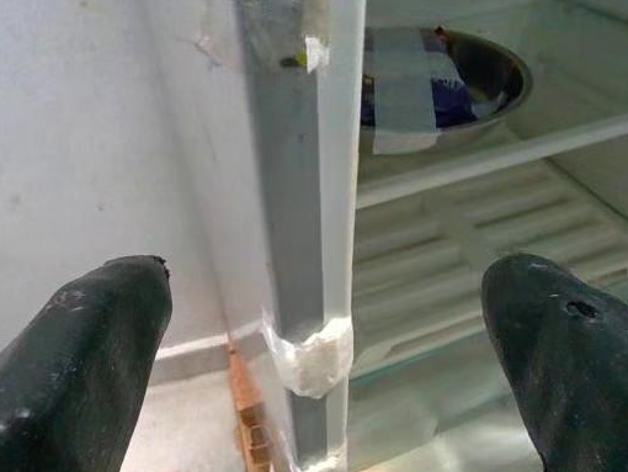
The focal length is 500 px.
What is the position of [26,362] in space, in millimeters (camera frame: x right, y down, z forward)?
(-36, 16, 59)

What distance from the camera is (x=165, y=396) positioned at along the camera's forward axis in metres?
0.860

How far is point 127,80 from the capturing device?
21.23 inches

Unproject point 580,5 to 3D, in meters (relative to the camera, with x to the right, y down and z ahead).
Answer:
(0.258, -0.223, 0.493)

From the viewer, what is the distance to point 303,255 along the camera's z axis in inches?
6.51

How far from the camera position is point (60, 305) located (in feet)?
0.231

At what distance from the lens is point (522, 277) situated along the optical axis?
0.296 feet

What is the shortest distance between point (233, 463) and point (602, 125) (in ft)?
2.320

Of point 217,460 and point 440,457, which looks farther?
point 217,460

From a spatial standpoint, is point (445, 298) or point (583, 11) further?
point (583, 11)

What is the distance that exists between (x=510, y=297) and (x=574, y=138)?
0.282 m

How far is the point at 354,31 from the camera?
0.125m

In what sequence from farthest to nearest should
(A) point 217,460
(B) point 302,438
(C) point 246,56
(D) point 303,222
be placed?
(A) point 217,460 → (B) point 302,438 → (D) point 303,222 → (C) point 246,56

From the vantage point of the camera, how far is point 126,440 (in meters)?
0.079

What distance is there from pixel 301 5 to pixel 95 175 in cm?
55.4

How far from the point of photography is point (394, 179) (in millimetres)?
291

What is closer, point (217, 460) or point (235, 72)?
point (235, 72)

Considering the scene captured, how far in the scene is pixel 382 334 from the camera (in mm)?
394

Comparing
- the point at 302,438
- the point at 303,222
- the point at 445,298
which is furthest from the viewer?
the point at 445,298

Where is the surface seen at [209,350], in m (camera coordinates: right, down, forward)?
(-0.184, 0.202, 0.857)

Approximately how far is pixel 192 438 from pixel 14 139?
0.538 metres

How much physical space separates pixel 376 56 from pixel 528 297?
294 millimetres

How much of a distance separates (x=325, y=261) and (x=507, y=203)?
1.255 feet
